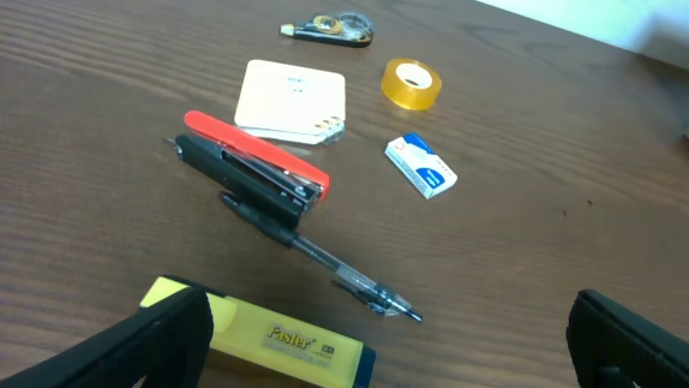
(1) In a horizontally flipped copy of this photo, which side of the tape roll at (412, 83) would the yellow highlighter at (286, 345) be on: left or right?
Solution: right
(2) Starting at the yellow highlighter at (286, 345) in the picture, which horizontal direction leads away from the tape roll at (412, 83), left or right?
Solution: left
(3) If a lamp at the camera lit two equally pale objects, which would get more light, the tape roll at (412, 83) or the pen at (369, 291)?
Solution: the pen
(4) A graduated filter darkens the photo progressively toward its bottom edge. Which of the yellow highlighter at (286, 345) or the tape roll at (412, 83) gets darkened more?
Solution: the yellow highlighter
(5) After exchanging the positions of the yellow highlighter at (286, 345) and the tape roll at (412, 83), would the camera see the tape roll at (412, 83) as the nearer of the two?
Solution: yes
